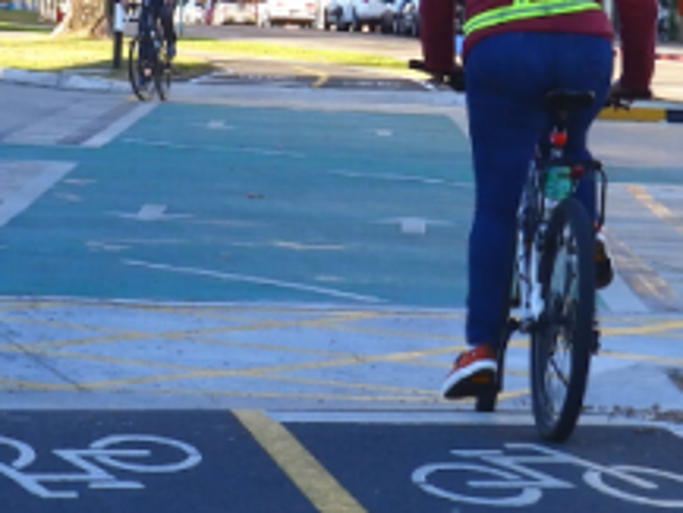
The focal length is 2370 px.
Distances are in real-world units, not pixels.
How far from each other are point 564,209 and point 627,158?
45.5ft

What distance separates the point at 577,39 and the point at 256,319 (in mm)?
3356

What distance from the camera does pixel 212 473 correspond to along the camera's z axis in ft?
21.7

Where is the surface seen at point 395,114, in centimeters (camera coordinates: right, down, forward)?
(57, -153, 2573)

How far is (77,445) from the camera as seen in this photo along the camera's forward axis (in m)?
6.99

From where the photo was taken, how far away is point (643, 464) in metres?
6.97

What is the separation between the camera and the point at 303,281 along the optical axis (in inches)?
463

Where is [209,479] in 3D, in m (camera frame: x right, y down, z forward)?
(-0.36, 0.61, 6.52)

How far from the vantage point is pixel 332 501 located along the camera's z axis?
20.5 ft

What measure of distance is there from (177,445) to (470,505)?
1.11 meters

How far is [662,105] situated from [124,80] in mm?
6483

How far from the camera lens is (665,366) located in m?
9.28

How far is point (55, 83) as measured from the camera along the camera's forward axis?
95.2ft

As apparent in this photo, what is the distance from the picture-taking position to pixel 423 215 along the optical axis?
15.2m

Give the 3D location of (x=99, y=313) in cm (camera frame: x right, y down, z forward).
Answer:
(-105, 25, 1029)

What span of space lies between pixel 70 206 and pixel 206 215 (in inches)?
34.8

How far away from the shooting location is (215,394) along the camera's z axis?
27.2 ft

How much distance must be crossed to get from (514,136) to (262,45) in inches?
1347
